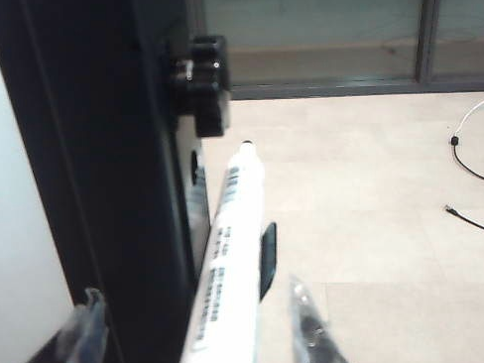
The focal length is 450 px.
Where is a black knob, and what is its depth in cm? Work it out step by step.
Pixel: (200, 73)
Edges: (201, 36), (201, 136)
Size in the image = 136 - 36 = 100 px
Real size: about 2.1 cm
Depth = focal length * real size / size in the image = 450 * 2.1 / 100 = 9.4 cm
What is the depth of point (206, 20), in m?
2.025
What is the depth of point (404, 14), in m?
1.988
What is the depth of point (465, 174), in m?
1.586
